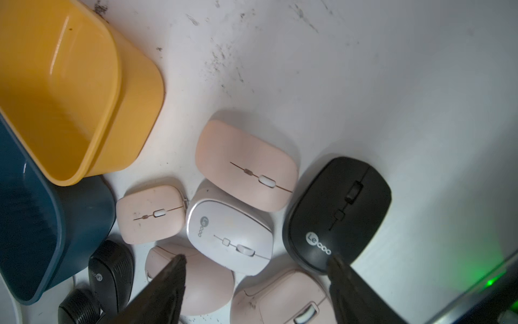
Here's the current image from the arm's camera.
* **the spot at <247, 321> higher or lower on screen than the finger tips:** lower
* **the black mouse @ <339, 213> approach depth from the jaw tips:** 4.2 centimeters
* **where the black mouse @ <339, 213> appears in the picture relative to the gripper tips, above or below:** above
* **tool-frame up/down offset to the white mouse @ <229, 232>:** 4.3 centimeters down
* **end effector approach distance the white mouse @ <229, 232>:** 6.0 centimeters
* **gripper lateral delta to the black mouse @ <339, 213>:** 6.0 centimeters right
